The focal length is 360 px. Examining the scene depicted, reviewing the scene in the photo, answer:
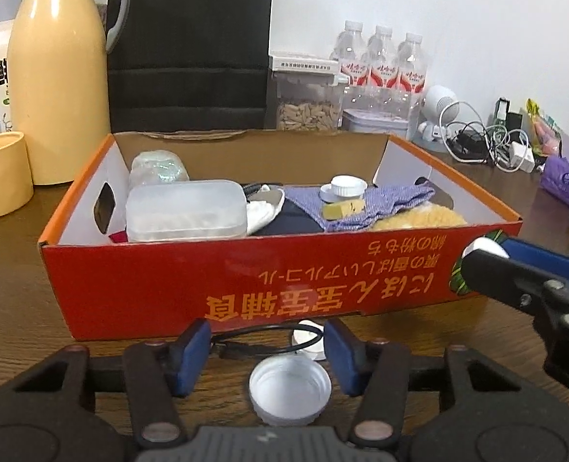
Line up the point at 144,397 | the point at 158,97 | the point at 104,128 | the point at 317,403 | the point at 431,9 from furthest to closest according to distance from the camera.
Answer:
the point at 431,9, the point at 158,97, the point at 104,128, the point at 317,403, the point at 144,397

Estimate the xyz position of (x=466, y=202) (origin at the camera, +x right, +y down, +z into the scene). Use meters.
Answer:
(0.165, -0.026, 0.300)

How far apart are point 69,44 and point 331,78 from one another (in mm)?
363

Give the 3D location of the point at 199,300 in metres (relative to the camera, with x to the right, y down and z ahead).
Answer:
(-0.047, 0.038, 0.195)

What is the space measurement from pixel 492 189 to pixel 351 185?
0.352m

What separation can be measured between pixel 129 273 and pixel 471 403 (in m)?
0.164

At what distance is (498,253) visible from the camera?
0.145 m

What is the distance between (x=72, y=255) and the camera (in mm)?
161

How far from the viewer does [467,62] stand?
662 mm

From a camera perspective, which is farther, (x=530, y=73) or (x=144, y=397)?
(x=530, y=73)

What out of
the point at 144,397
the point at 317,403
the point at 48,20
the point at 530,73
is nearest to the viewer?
the point at 144,397

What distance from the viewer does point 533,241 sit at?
374mm

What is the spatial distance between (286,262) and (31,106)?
36.7cm

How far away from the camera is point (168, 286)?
185 mm

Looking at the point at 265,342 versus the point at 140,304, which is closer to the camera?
the point at 140,304

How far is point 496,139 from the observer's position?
2.228 feet

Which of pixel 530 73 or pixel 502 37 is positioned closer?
pixel 502 37

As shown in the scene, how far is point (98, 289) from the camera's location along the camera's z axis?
6.91 inches

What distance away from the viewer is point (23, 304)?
21.2 centimetres

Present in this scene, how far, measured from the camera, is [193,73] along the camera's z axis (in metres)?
0.498

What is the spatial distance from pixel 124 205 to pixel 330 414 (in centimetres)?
26.1

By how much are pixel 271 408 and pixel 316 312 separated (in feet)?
0.265

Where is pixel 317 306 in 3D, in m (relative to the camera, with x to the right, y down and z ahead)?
(0.021, 0.047, 0.221)
